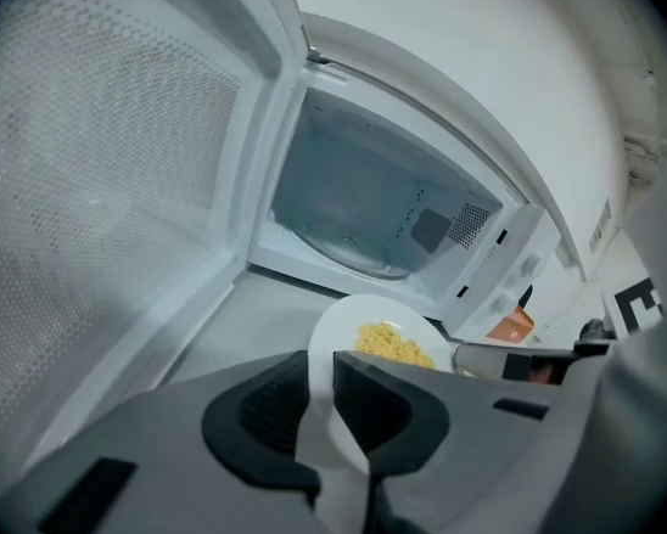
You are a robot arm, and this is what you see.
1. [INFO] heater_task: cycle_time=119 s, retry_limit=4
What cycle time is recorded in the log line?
119 s
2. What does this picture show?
A gripper is in front of an open white microwave, with a white plate of yellow crumbly food just outside it.
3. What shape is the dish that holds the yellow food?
It is round.
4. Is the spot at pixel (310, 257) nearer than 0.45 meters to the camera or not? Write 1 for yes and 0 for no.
1
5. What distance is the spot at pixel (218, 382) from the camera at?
0.064 meters
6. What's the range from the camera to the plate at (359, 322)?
0.152 meters
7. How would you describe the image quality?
Slightly soft, with wide-angle distortion
